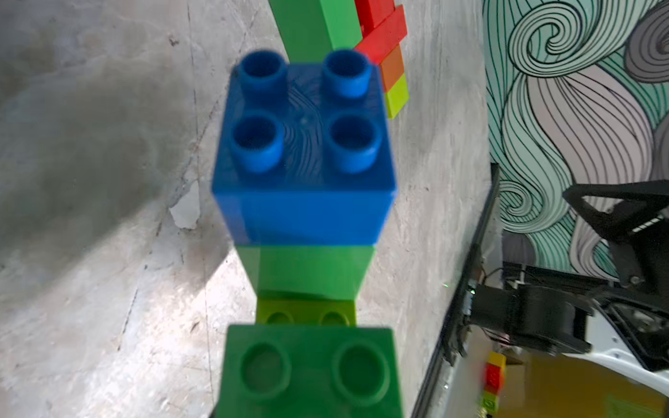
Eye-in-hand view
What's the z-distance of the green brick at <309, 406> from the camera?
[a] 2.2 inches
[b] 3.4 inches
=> a
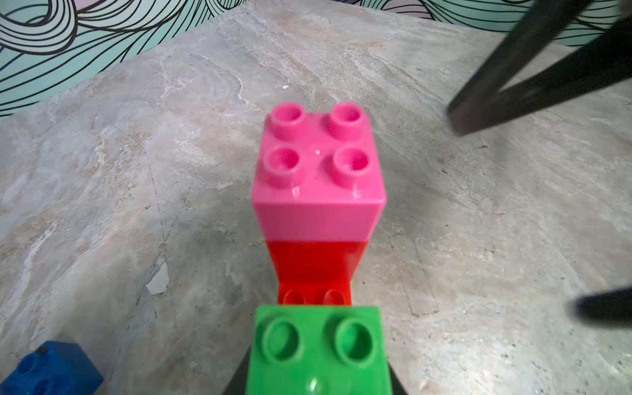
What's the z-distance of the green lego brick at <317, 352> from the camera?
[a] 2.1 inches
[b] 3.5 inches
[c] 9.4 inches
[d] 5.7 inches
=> a
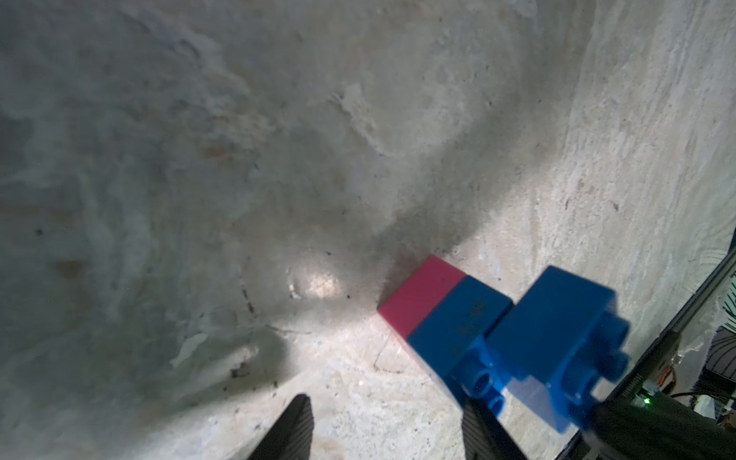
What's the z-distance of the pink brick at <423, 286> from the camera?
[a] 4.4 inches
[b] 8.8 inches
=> a
